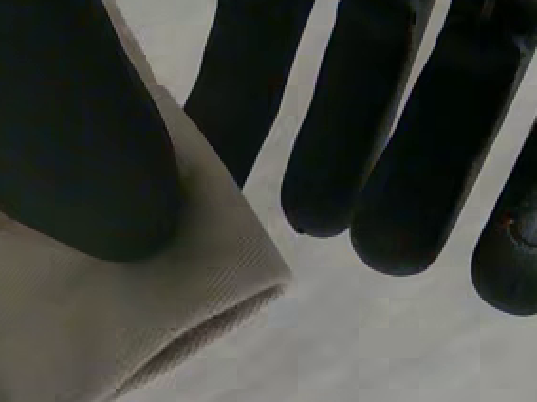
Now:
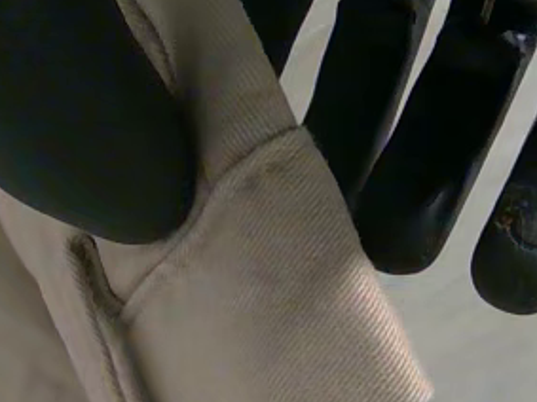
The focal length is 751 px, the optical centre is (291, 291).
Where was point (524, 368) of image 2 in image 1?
out of view
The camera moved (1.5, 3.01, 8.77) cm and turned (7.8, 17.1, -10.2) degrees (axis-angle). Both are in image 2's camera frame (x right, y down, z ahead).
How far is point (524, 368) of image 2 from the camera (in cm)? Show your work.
In image 1: out of view, so can't triangulate
Estimated depth ≈ 53.9 cm
